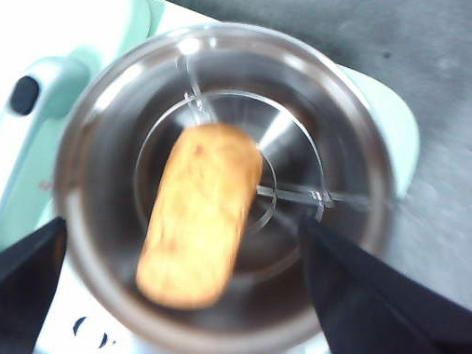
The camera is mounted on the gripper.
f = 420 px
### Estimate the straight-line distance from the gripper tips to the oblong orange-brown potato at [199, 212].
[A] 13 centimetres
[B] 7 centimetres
[B]

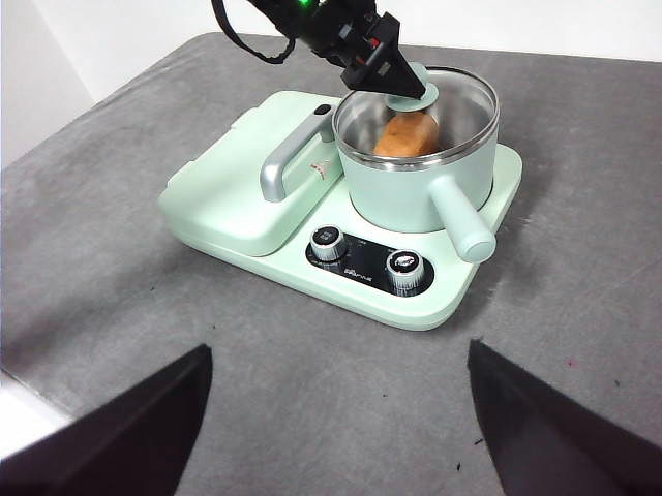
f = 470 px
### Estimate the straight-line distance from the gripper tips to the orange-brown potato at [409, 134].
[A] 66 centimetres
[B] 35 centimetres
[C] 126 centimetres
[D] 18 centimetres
[B]

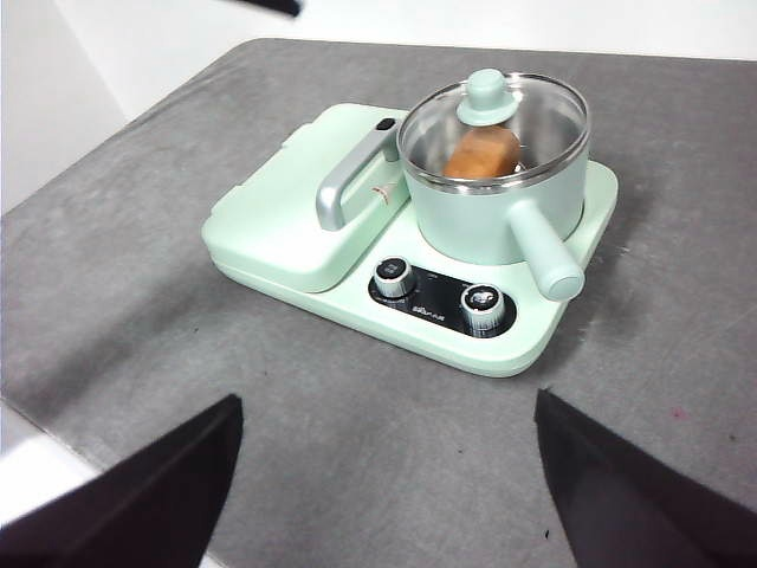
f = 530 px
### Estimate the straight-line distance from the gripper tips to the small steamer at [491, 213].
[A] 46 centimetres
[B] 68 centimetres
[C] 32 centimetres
[C]

